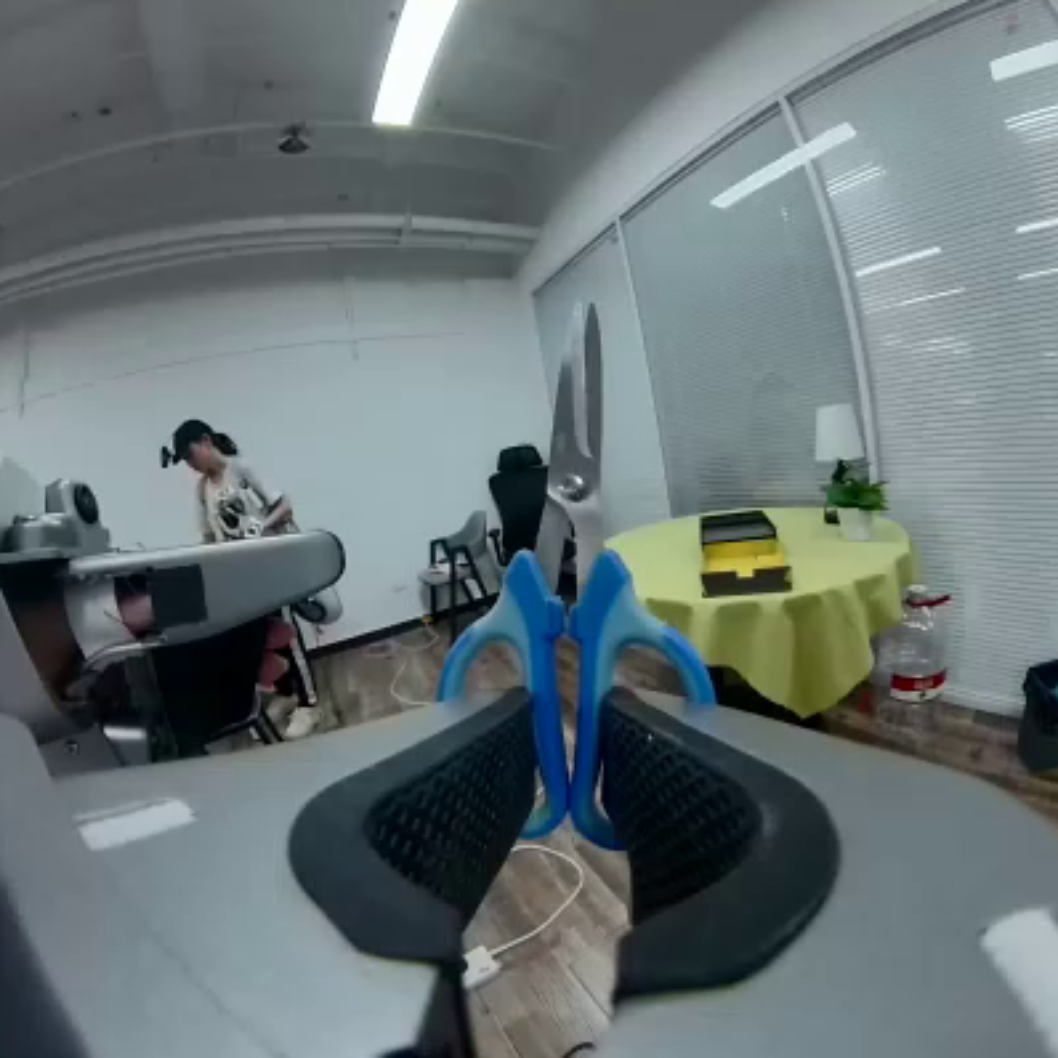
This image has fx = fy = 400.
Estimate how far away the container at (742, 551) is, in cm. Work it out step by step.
Actual size ≈ 21.5 cm
Edges: (704, 555), (784, 551)
Size in pixels = √((784 − 704)² + (555 − 551)²) = 80 px
Depth = focal length × actual size ÷ size in pixels = 400 × 21.5 ÷ 80 = 107.5 cm
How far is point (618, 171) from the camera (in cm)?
200.1
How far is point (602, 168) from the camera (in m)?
2.096
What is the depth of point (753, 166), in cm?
137.7
